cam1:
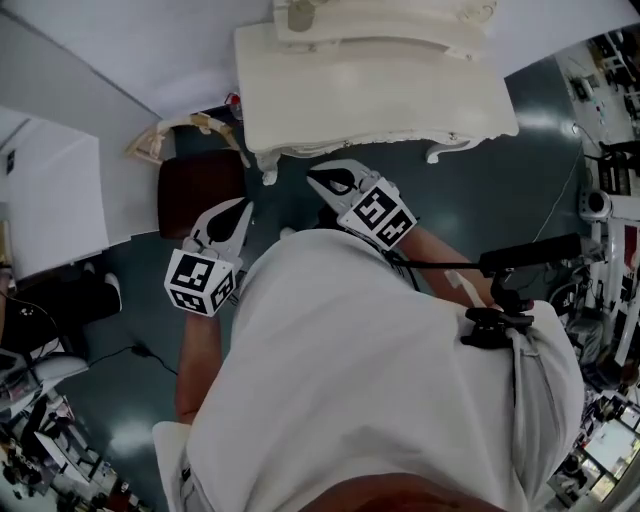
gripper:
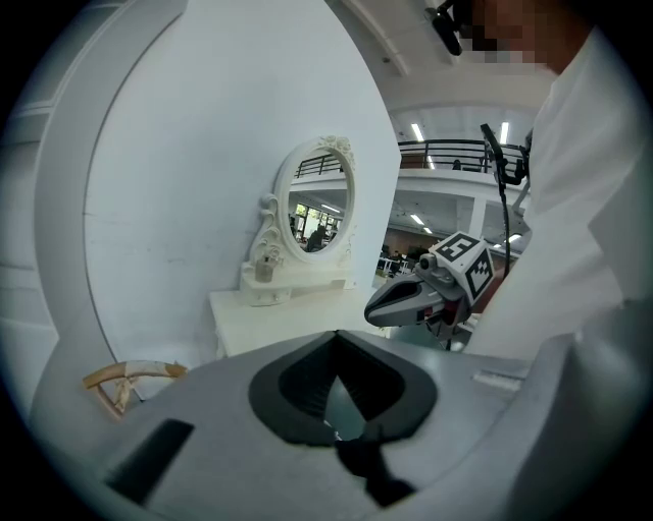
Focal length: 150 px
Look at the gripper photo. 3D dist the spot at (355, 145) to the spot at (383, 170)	17.5in.
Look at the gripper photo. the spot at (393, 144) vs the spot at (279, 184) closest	The spot at (279, 184).
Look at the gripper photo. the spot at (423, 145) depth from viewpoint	124.7in.
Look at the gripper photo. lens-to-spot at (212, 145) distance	16.7in.
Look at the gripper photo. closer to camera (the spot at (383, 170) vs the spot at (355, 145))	The spot at (355, 145).
